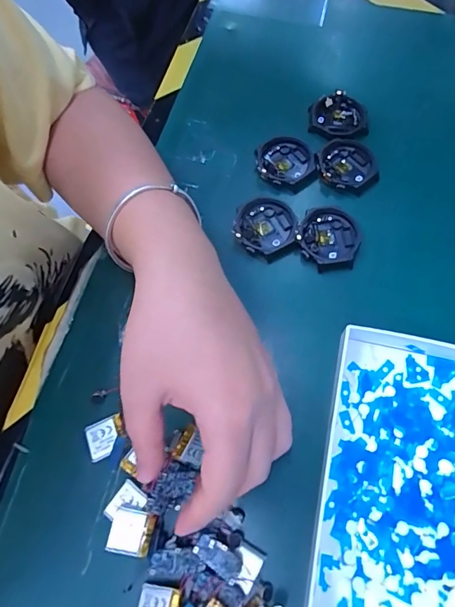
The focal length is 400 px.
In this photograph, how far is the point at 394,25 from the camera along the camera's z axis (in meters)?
0.410

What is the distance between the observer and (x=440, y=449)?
258 millimetres

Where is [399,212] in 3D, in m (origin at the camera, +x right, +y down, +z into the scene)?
(0.269, -0.143, 0.586)

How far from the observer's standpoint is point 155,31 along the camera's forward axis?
0.582 meters

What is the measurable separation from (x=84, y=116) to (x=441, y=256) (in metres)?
0.528

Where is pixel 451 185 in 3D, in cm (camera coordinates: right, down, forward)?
(32.2, -17.1, 52.6)

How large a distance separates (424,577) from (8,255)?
299 mm

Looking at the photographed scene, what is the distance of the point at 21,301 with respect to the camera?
27.4cm

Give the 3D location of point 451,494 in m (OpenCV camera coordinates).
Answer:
(0.138, 0.114, 0.248)

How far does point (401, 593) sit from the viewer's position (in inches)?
9.33

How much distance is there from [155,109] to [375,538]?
38.0cm

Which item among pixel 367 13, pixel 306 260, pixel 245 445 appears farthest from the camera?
pixel 367 13

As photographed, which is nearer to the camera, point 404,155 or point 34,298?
point 34,298

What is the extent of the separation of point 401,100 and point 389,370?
385mm

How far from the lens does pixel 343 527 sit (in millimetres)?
253

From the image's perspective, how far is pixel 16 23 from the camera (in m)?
0.236

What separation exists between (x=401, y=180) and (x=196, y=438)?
477 mm

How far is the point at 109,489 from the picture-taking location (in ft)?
0.900

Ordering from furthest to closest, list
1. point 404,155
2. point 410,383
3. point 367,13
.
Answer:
point 404,155
point 367,13
point 410,383

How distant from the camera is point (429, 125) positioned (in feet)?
1.582

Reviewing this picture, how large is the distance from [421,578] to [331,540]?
0.052 metres

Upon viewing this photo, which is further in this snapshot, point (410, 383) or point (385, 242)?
point (385, 242)

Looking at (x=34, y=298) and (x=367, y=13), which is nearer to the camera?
(x=34, y=298)
